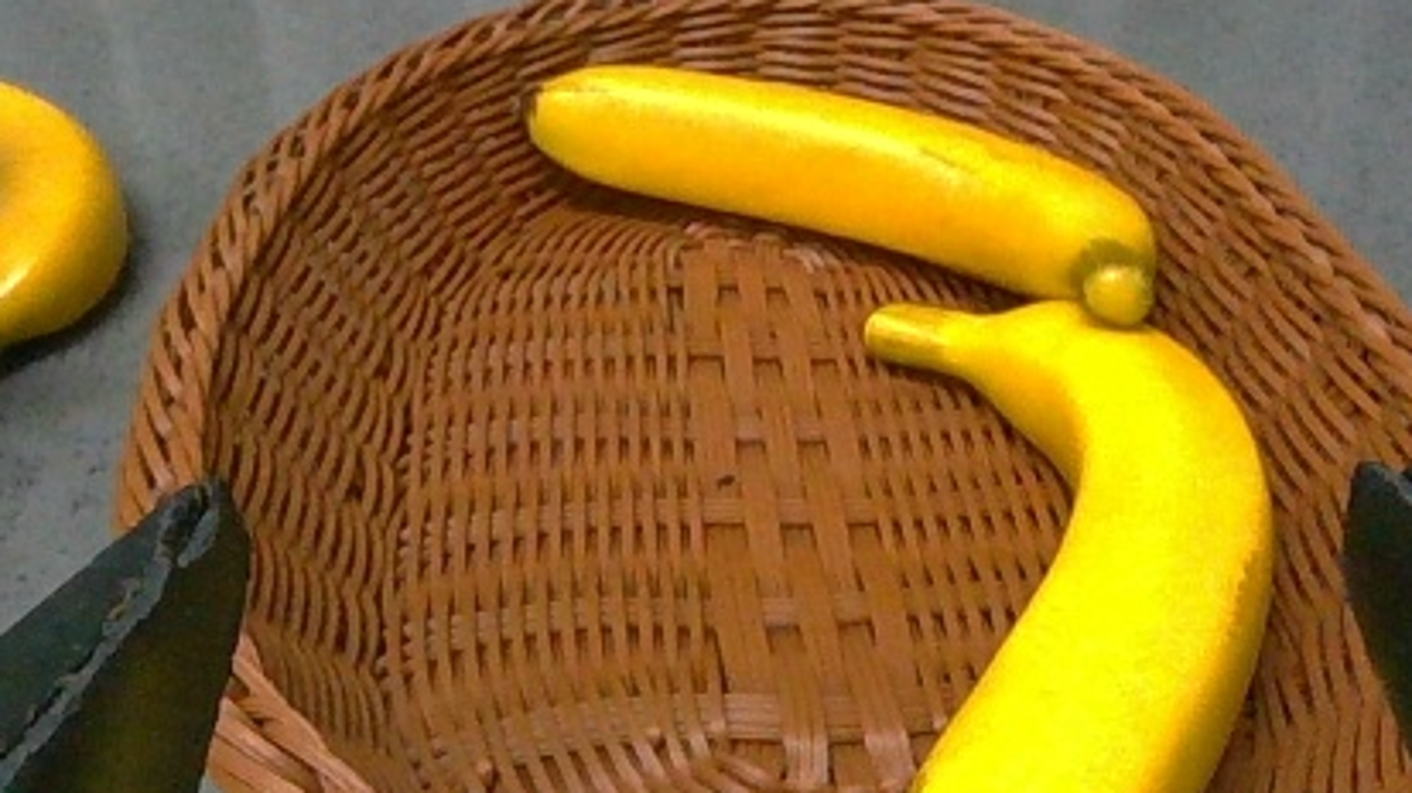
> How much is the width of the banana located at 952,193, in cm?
3.9 cm
